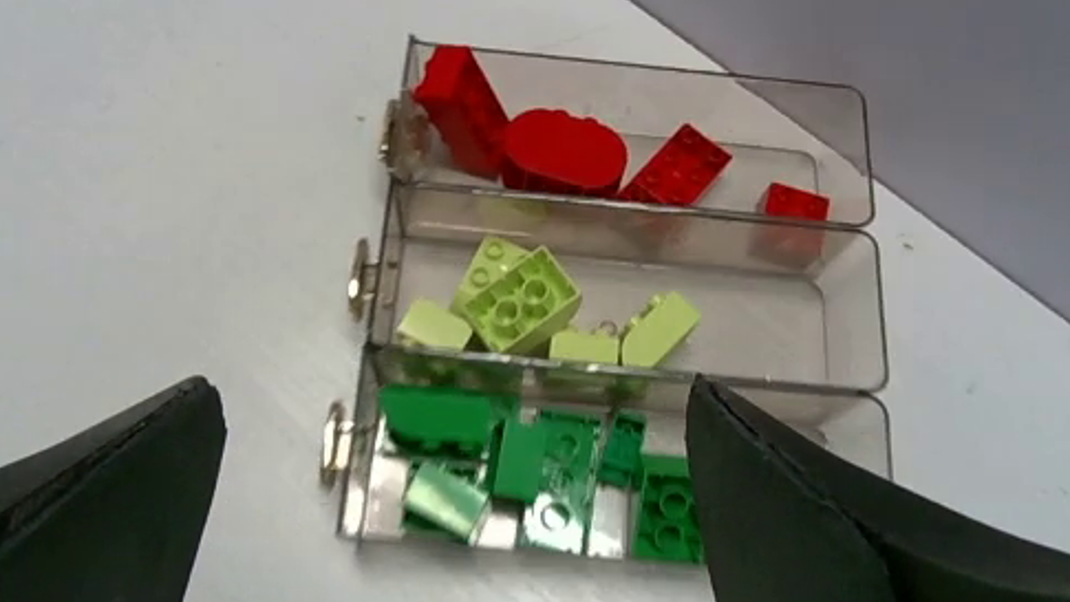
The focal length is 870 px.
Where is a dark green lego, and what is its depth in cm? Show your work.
Pixel: (669, 532)
Endpoints: (666, 561), (674, 458)
Apparent size = √((674 - 666)² + (561 - 458)²) = 103 px
Actual size ≈ 4.8 cm
Distance from the camera = focal length × actual size / apparent size = 870 × 4.8 / 103 = 40.5 cm
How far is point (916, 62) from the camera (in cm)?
40.8
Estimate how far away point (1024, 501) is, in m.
0.416
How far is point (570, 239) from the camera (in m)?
0.432
